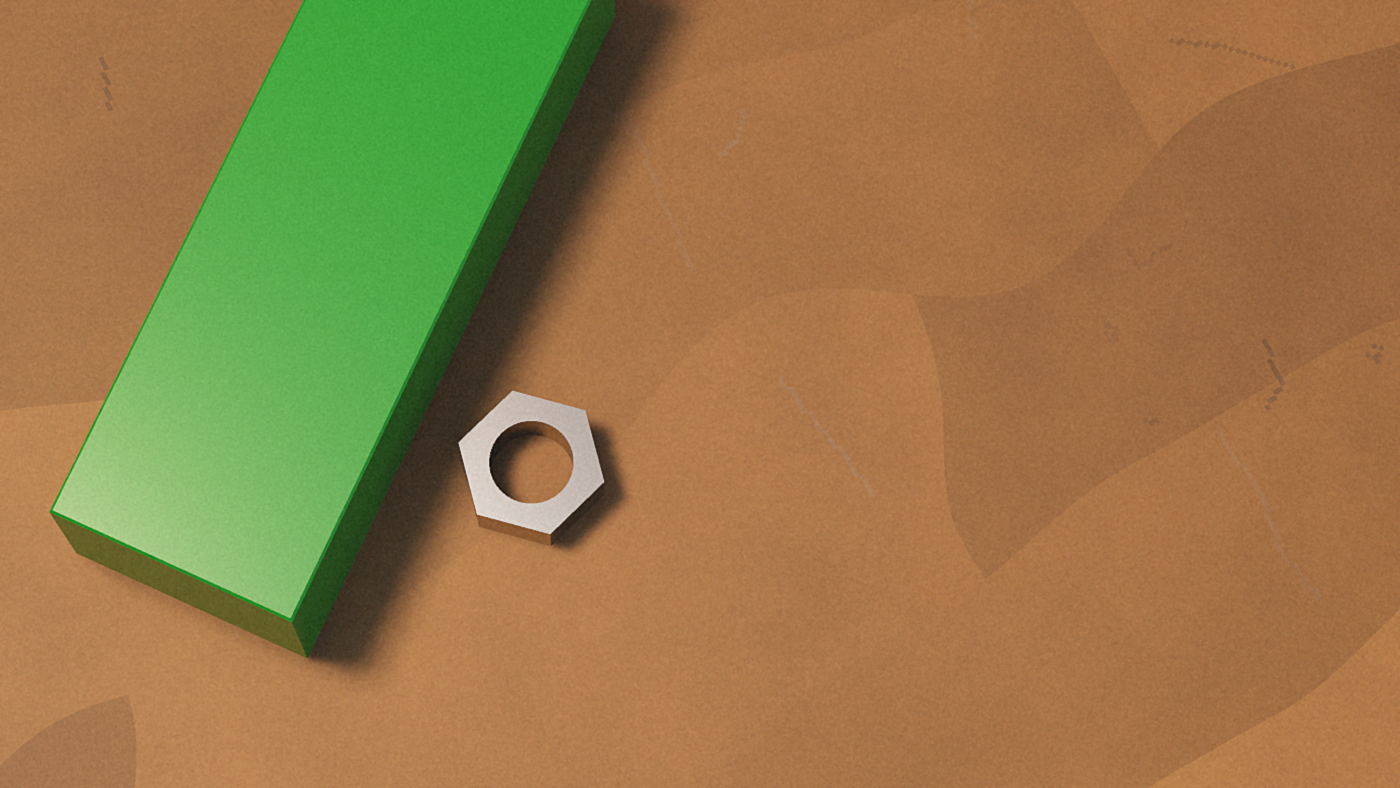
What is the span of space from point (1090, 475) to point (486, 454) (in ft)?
0.297

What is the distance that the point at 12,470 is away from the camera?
0.645 m

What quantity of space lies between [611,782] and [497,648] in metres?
0.026

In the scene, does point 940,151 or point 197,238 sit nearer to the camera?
point 197,238

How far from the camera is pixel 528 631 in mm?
642

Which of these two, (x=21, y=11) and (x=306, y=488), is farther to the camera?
(x=21, y=11)

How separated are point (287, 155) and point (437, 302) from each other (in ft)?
0.101

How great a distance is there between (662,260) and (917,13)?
0.181ft

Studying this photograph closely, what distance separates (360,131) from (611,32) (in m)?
0.055

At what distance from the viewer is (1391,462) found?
650 mm

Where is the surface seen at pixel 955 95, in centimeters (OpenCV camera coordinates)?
(3.9, -4.6, 66.1)

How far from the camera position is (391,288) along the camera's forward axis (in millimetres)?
618

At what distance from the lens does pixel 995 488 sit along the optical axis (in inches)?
25.51

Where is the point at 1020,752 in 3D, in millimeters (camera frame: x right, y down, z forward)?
(47, 53, 640)

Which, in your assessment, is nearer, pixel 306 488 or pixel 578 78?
pixel 306 488

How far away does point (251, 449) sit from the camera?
0.613 metres

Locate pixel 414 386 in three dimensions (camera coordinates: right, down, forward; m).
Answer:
(-0.041, -0.001, 0.625)

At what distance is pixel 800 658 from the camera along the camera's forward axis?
0.642 meters

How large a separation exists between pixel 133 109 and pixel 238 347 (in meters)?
0.059

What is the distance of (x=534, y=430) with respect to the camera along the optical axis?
0.645m

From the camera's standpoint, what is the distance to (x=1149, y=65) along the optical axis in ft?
2.174
